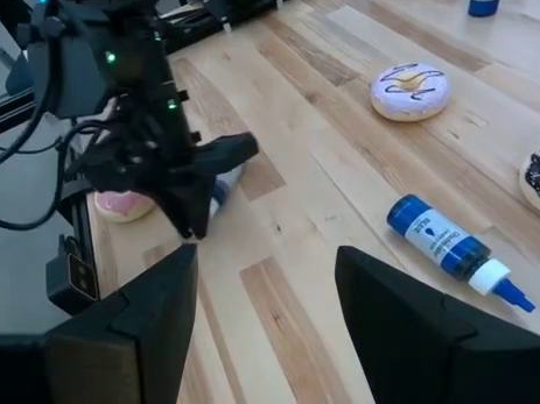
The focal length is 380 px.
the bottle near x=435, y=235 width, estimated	3 centimeters
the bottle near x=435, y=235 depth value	30 centimeters
